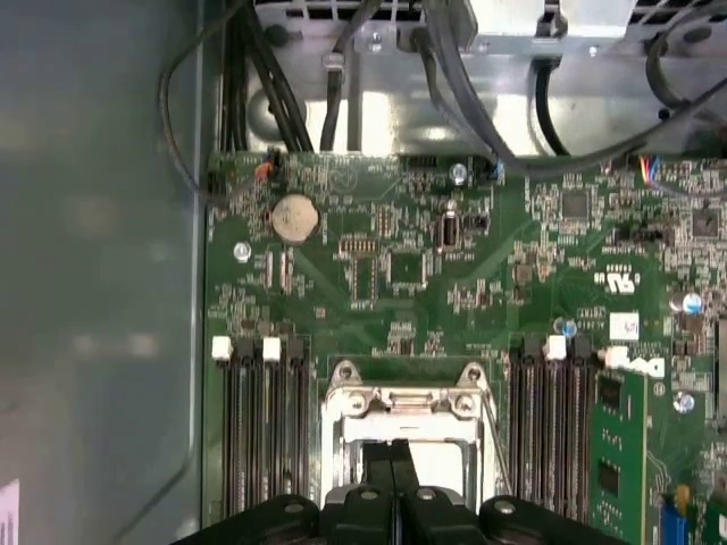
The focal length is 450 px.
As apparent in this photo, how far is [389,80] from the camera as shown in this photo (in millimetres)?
213

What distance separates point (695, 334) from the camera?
0.634 ft

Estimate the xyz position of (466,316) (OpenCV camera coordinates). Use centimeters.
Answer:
(4.6, 1.7, 19.7)

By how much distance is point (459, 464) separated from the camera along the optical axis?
0.188 metres

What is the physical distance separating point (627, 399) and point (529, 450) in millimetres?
46

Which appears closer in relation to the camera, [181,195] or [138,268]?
[138,268]

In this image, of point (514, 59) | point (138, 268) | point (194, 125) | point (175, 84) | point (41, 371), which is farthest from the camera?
point (514, 59)

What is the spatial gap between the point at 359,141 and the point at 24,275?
152mm

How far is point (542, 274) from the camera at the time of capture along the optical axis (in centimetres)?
19.7

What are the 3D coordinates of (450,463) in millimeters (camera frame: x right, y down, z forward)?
(37, 78, 188)

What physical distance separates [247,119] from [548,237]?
0.150 m

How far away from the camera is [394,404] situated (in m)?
0.191

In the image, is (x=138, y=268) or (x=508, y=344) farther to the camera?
(x=508, y=344)

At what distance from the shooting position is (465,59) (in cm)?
21.3

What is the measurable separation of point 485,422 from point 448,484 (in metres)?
0.030

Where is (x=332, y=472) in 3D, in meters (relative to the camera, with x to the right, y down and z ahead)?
(-0.012, 0.084, 0.193)

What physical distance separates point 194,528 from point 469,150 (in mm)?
209

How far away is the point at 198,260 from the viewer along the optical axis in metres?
0.194

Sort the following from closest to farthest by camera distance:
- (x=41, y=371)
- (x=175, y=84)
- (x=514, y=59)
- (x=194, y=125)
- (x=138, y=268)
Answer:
(x=41, y=371) → (x=138, y=268) → (x=175, y=84) → (x=194, y=125) → (x=514, y=59)

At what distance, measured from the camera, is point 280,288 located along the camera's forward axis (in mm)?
198

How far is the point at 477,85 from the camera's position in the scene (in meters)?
0.212

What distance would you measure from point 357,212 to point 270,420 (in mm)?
98

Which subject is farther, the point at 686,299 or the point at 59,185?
the point at 686,299
